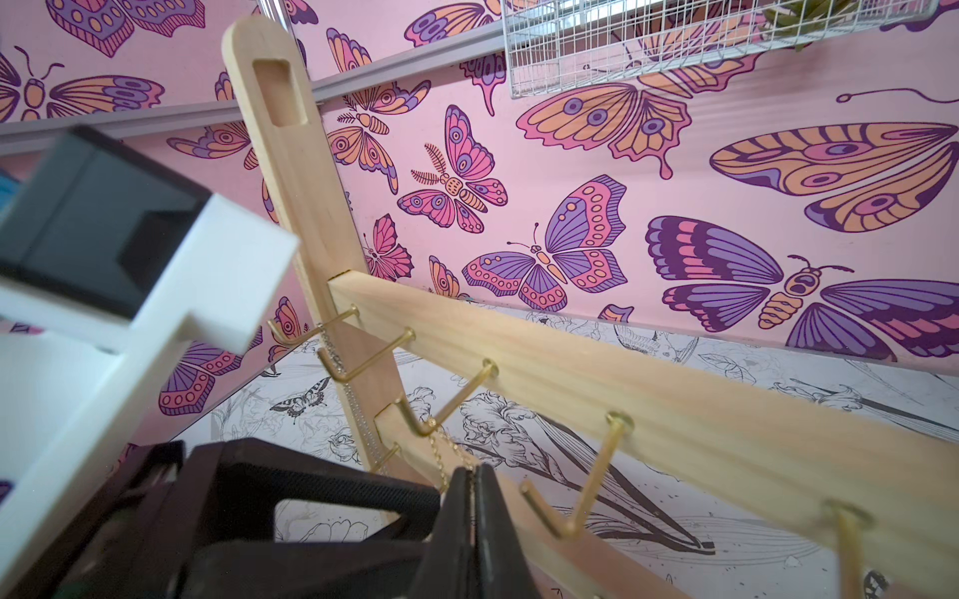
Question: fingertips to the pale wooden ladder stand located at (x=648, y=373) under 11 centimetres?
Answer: Yes

